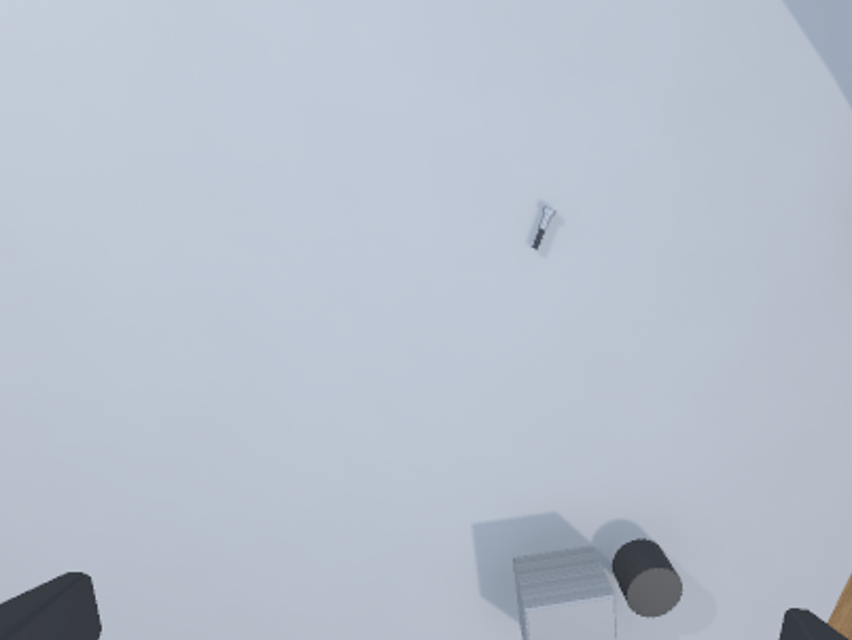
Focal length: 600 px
am I lined up on the bolt at (543,225) to within 2 inches
Write 1 for yes and 0 for no.
1
Say how far the tool tip is from the cap at (647,579). Answer in inches. A rough figure will do. Reply in plain English.
Approximately 10 inches.
Could you estimate how far the bolt at (543,225) is from the camera (inches)? A rough figure will do. Reply in plain English.
11 inches.
how far do the fingers have to go forward to get to the cube at (566,613)
Answer in inches. A rough figure will do. Reply in plain English.
7 inches more.
